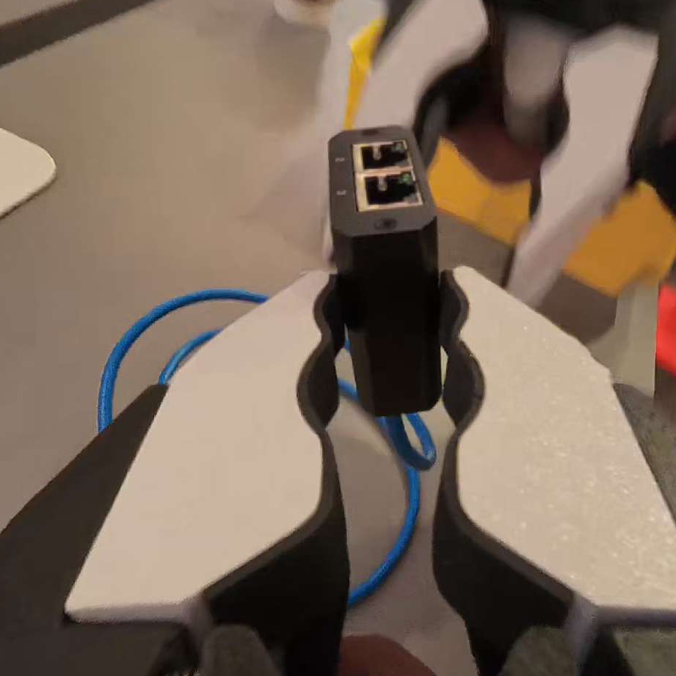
<question>Of the two, pixel [247, 219] and the black tape strip at [55, 32], which is closest to the camera?
[A] the black tape strip at [55, 32]
[B] pixel [247, 219]</question>
<answer>B</answer>
<question>Of the two, the black switch at [390, 307] and pixel [6, 582], which is closest to the camera?
[A] pixel [6, 582]
[B] the black switch at [390, 307]</question>
<answer>A</answer>
<question>Of the two, pixel [420, 243] and pixel [146, 338], which is closest to the camera?
[A] pixel [146, 338]
[B] pixel [420, 243]</question>
<answer>B</answer>
<question>Of the two, pixel [449, 172] and pixel [532, 428], which is closest to the camera?
[A] pixel [449, 172]
[B] pixel [532, 428]</question>
<answer>B</answer>
<question>What's the depth to pixel [165, 95]?
[A] 0.522m
[B] 5.328m
[C] 1.133m
[D] 2.456m</question>
<answer>A</answer>
<question>Distance of the black switch at [390, 307] relative to pixel [449, 172]?
[A] 0.269m
[B] 0.378m</question>
<answer>B</answer>
<question>Distance of the black tape strip at [55, 32] relative to pixel [165, 95]?
[A] 0.120m
[B] 0.055m
[C] 0.262m
[D] 0.570m</question>
<answer>A</answer>
